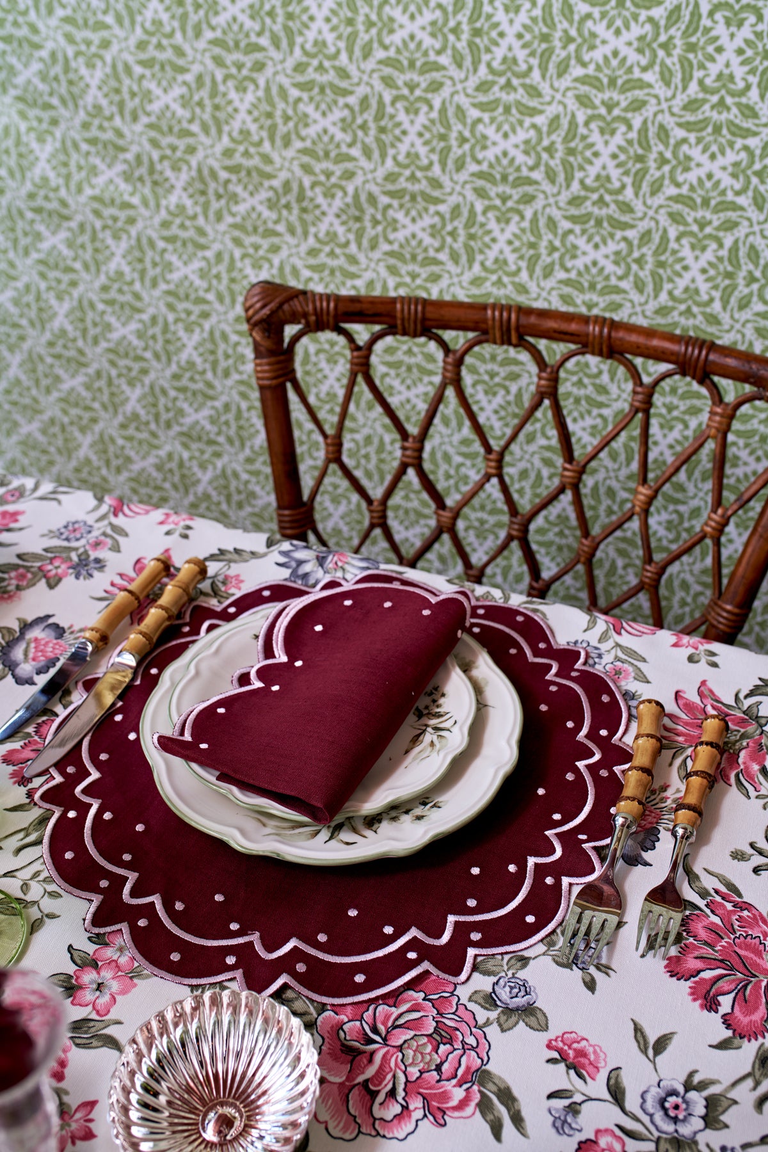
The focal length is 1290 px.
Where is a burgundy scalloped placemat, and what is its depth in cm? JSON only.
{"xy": [349, 904], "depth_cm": 78.6}
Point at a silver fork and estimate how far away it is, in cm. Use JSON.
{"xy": [629, 811], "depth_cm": 82.2}
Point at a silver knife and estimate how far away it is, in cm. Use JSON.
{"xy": [119, 669], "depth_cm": 95.3}
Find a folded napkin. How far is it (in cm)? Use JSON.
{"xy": [324, 694], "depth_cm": 86.7}
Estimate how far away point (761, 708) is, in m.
0.937
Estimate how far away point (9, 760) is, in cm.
88.8
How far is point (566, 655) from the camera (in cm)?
97.8
